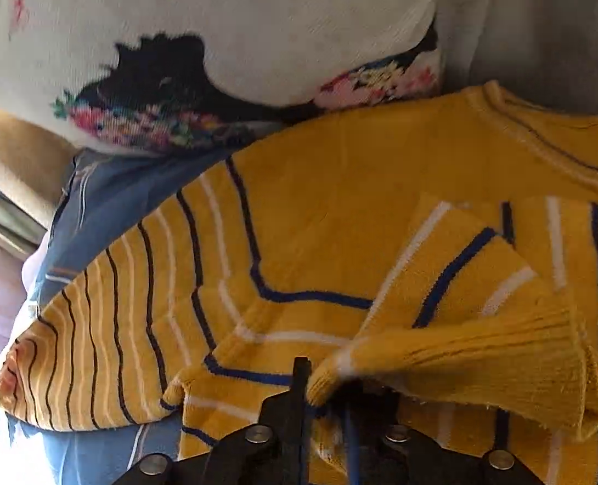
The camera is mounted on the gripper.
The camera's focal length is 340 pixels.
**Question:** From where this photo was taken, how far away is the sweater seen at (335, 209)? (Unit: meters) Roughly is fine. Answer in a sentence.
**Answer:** From the viewpoint of this photo, the sweater seen at (335, 209) is 0.16 m away.

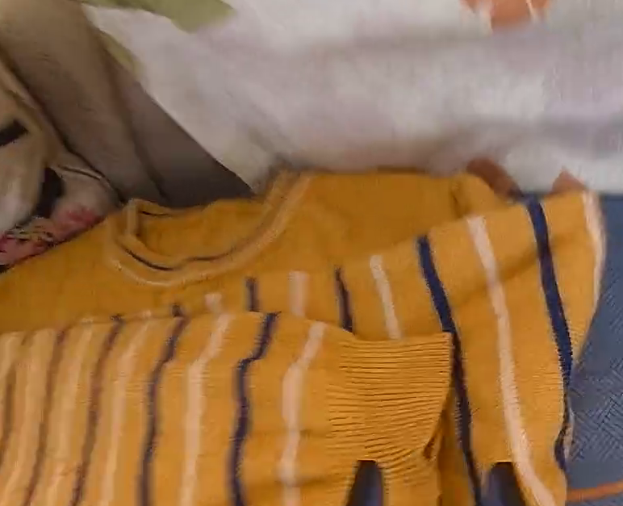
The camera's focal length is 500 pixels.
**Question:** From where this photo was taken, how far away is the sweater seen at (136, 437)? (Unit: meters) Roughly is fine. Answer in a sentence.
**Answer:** From the viewpoint of this photo, the sweater seen at (136, 437) is 0.18 m away.

